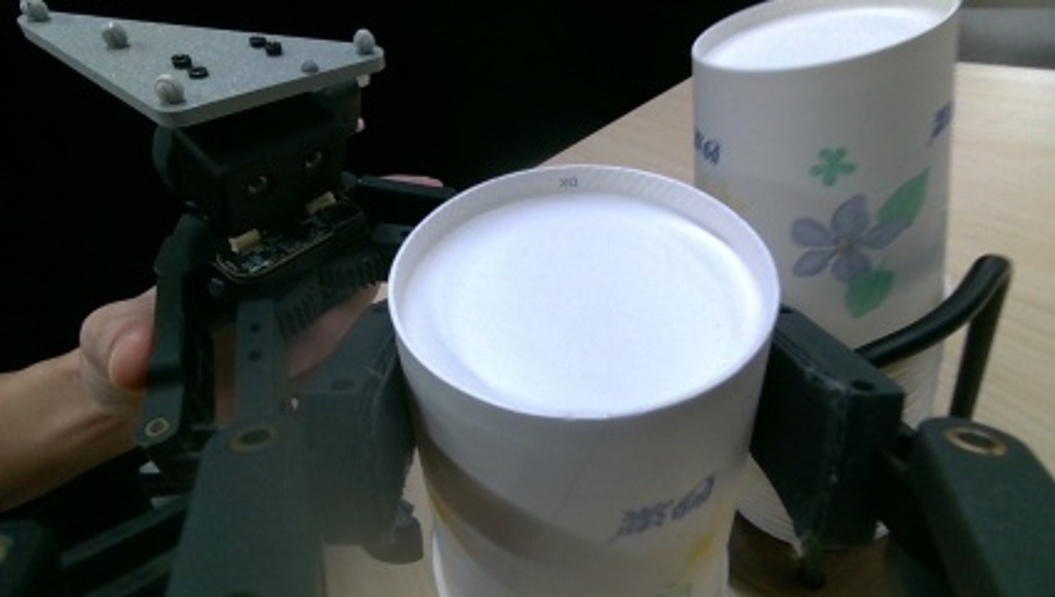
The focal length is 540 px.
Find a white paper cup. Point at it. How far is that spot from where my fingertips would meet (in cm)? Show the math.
Where the fingertips would meet: at (569, 329), depth ≈ 11.2 cm
White paper cup: at (583, 289), depth ≈ 8.0 cm
Forward = object depth − fingertip depth = 8.0 − 11.2 = -3.2 cm
Right of the fingertips ≈ 0.0 cm
Down from the fingertips ≈ -0.8 cm
Total distance = √(forward² + right² + down²) = √((-3.2)² + 0.0² + (-0.8)²) = 3.3 cm
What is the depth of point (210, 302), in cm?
16.5
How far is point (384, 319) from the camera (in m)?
0.089
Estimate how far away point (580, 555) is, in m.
0.075
